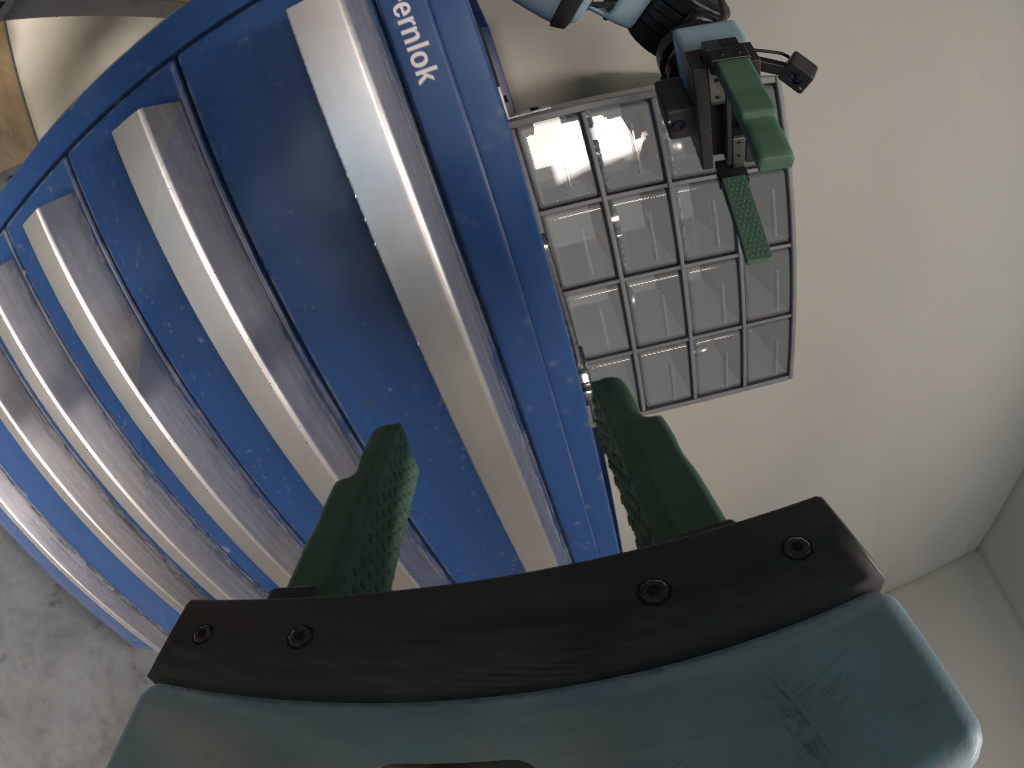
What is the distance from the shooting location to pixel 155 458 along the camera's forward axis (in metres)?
0.31

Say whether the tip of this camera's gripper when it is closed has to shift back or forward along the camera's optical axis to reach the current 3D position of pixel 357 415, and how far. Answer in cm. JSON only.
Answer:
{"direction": "forward", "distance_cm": 13.0}

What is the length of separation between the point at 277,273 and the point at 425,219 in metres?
0.10

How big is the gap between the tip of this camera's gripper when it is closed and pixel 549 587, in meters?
0.09

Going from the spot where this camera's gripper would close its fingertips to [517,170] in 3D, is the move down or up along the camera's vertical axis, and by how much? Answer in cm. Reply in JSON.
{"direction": "up", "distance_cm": 11.1}

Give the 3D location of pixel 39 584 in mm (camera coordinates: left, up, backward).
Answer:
(849, -360, -491)

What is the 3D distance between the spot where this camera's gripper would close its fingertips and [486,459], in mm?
106

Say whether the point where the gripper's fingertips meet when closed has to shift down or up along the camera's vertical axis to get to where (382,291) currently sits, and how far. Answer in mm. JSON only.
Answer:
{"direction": "up", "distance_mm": 62}

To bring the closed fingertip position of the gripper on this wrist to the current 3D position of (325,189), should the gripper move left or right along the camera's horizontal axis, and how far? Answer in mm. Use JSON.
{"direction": "left", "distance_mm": 86}

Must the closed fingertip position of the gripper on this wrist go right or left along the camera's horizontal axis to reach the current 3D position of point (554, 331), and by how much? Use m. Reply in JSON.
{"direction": "right", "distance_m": 0.026}

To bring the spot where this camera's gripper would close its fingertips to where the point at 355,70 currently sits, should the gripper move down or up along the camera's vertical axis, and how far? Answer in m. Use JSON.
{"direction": "up", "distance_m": 0.133}

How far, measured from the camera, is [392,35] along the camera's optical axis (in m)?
0.16

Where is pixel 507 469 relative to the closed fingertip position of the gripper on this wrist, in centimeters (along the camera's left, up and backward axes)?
(-0.1, -3.3, -10.6)

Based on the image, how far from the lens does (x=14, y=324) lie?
20.7cm

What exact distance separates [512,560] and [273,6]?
0.40 meters

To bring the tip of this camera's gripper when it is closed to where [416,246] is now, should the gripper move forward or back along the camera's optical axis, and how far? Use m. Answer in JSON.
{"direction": "forward", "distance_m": 0.035}

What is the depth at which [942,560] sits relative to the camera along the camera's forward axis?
131.5cm

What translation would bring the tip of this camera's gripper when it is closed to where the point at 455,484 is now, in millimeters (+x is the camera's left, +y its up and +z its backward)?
(34, -53, -162)

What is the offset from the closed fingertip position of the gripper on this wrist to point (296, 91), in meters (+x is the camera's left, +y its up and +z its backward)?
(0.096, 0.150, -0.023)

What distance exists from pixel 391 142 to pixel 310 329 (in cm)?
12.4
